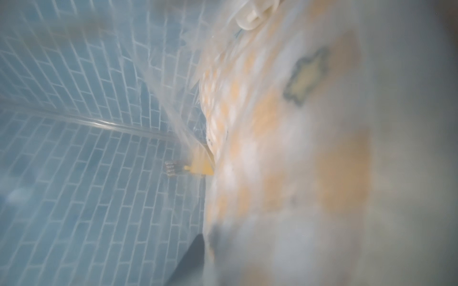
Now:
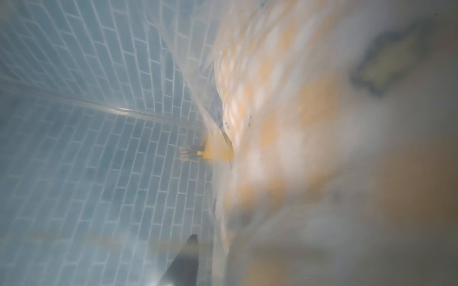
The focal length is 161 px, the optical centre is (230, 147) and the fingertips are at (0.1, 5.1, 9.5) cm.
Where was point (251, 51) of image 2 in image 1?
[226, 74]
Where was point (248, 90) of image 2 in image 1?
[223, 108]
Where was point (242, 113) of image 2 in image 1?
[221, 129]
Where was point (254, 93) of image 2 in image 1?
[228, 111]
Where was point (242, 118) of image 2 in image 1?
[221, 134]
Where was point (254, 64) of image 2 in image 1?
[226, 85]
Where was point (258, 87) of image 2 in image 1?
[231, 106]
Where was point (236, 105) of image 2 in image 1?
[215, 122]
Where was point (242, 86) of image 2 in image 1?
[218, 105]
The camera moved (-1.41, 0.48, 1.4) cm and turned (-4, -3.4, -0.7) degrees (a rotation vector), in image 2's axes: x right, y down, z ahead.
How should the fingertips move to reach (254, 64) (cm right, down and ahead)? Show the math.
Same point in image 1: (226, 85)
Lens distortion: small
Corrected for the turn = (226, 85) rotated by (4, 3.4, 0.7) degrees = (236, 72)
Parallax in x = 236 - 254 = -18 px
Pixels from centre = 236 - 230 = 6 px
Depth = (focal length * move right - pixels from centre * move ahead) / parallax = (161 * (-1.41) - 6 * 1.4) / (-18) = (-227.01 - 8.4) / (-18) = -235.41 / (-18) = 13.1 cm
Right of the camera ~ 1.9 cm
Down from the camera ~ -6.3 cm
Offset = (right, down, depth) - fingertips = (1.9, -6.3, 13.1) - (0.1, 5.1, 9.5) = (1.8, -11.4, 3.6) cm
Between the fingers? no
